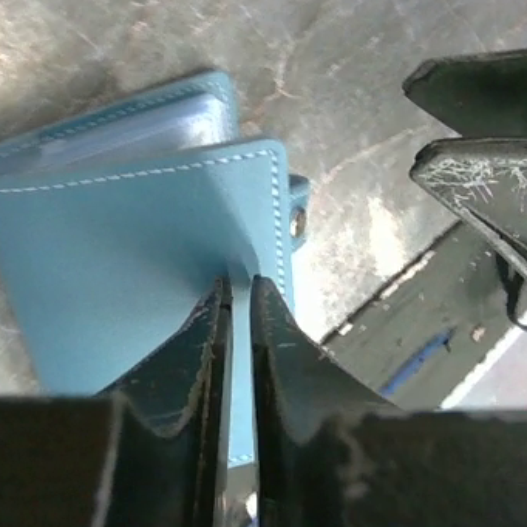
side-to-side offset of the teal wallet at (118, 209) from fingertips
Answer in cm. 2.7 cm left, approximately.
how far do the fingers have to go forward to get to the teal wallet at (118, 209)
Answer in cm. 0.8 cm along the approach axis.
